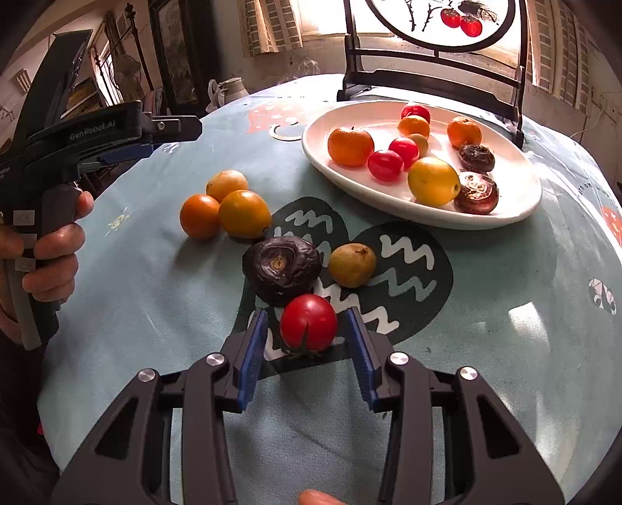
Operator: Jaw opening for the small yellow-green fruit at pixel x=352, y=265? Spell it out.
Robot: three centimetres
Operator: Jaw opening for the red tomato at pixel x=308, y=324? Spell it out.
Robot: three centimetres
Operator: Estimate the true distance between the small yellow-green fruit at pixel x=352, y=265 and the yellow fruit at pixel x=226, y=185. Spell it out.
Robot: thirteen centimetres
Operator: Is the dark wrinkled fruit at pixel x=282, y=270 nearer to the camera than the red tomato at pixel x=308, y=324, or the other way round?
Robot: the red tomato
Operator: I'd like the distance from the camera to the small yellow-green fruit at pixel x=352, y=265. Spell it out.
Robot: thirteen centimetres
